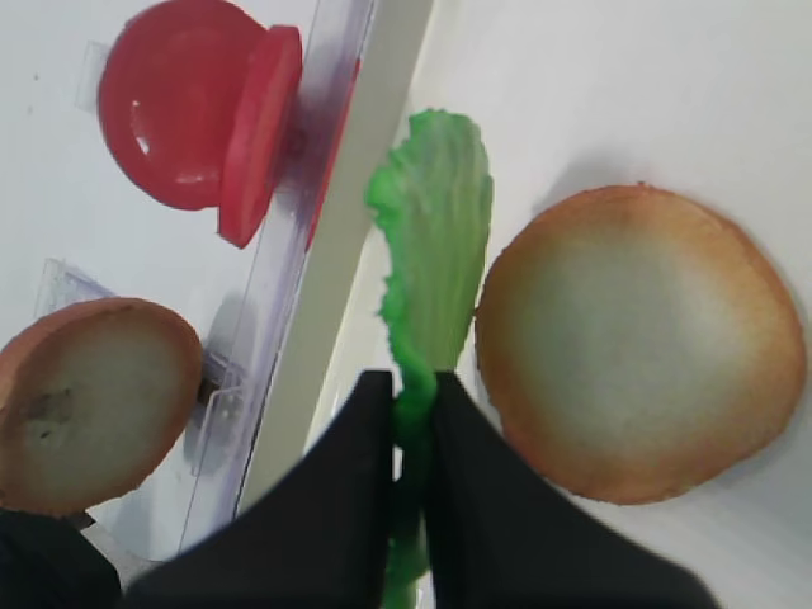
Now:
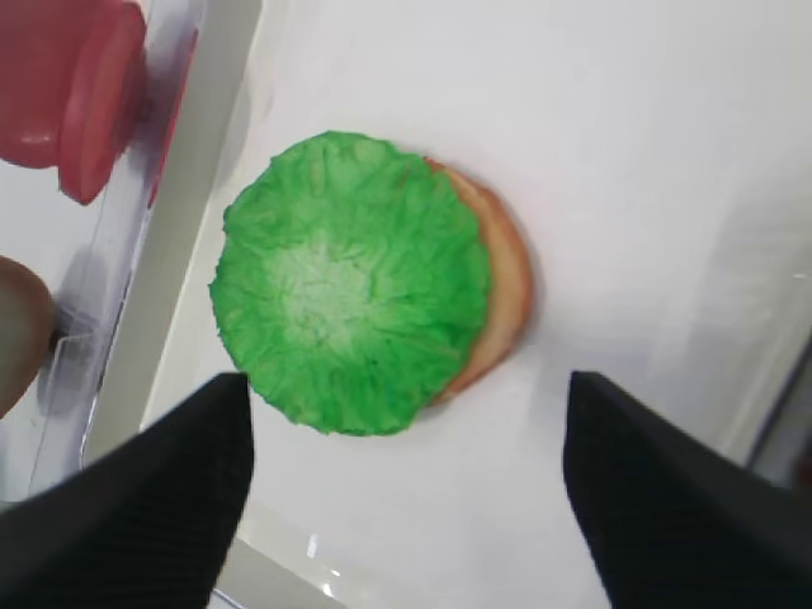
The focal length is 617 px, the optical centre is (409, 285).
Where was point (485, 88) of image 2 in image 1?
[719, 91]
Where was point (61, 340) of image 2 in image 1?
[213, 394]
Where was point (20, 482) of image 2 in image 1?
[168, 544]
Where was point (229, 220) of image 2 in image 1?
[399, 264]
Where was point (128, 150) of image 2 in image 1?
[280, 188]
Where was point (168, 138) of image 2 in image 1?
[327, 174]
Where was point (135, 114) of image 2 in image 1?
[289, 150]
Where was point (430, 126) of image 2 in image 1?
[642, 142]
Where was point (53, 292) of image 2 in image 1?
[203, 341]
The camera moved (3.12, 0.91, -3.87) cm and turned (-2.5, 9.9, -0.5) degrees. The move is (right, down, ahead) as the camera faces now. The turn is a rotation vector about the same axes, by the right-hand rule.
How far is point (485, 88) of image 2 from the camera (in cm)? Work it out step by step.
Match in image 1: (719, 91)
Lens distortion: small
Corrected for the turn = (719, 91) rotated by (2.5, -9.9, 0.5) degrees = (600, 77)
Parallax in x = 600 - 485 = 115 px
Pixels from centre = 600 - 409 = 191 px
Depth = (focal length * move right - pixels from centre * move ahead) / parallax = (617 * 3.12 - 191 * (-3.87)) / 115 = (1925.04 - (-739.17)) / 115 = 2664.21 / 115 = 23.2 cm
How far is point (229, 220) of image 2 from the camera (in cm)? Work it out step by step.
Match in image 1: (399, 264)
Lens distortion: small
Corrected for the turn = (399, 264) rotated by (2.5, -9.9, 0.5) degrees = (291, 236)
Parallax in x = 291 - 229 = 62 px
Pixels from centre = 291 - 409 = -118 px
Depth = (focal length * move right - pixels from centre * move ahead) / parallax = (617 * 3.12 - (-118) * (-3.87)) / 62 = (1925.04 - 456.66) / 62 = 1468.38 / 62 = 23.7 cm
